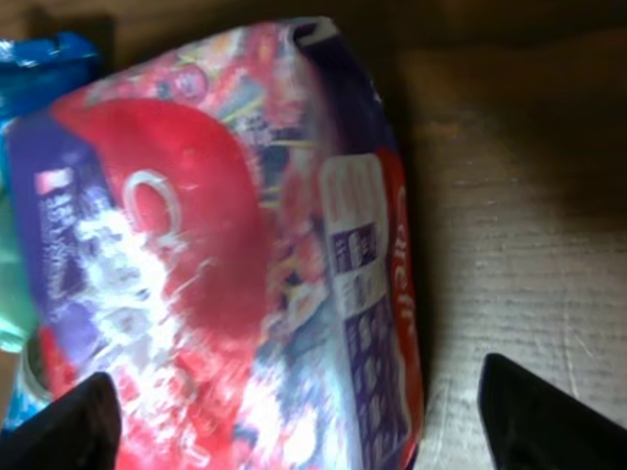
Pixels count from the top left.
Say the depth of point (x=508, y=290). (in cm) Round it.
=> roughly 14 centimetres
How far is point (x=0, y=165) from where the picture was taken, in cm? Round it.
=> roughly 19 centimetres
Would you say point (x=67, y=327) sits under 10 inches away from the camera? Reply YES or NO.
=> YES
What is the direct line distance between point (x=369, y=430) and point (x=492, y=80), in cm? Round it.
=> roughly 10 centimetres
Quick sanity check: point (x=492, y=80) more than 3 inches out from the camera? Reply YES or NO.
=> YES
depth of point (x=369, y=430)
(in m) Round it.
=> roughly 0.11 metres
